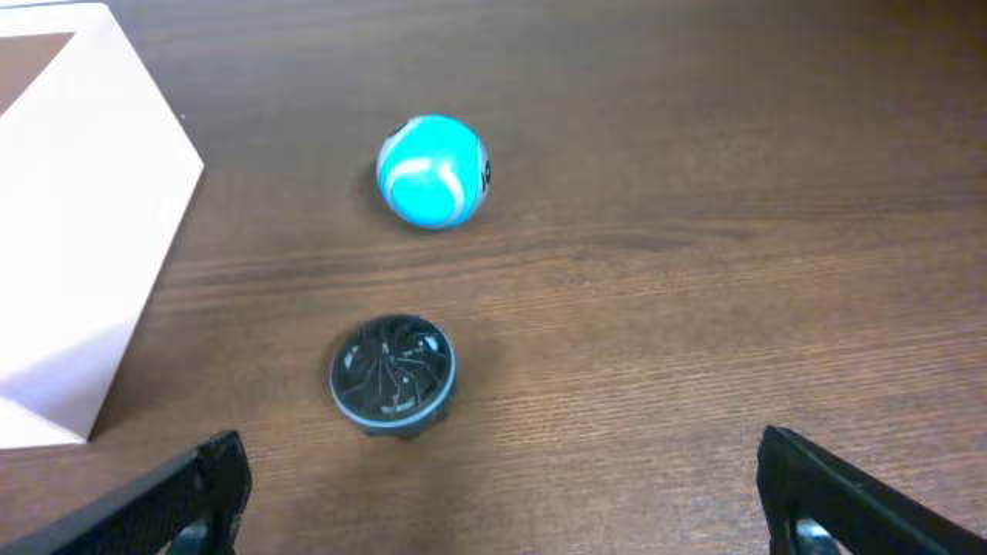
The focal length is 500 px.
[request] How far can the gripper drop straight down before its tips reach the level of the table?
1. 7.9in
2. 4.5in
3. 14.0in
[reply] 2. 4.5in
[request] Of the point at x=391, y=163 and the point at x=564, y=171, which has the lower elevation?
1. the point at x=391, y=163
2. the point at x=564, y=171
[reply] 2. the point at x=564, y=171
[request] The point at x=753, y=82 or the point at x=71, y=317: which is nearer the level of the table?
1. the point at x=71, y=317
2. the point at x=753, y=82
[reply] 2. the point at x=753, y=82
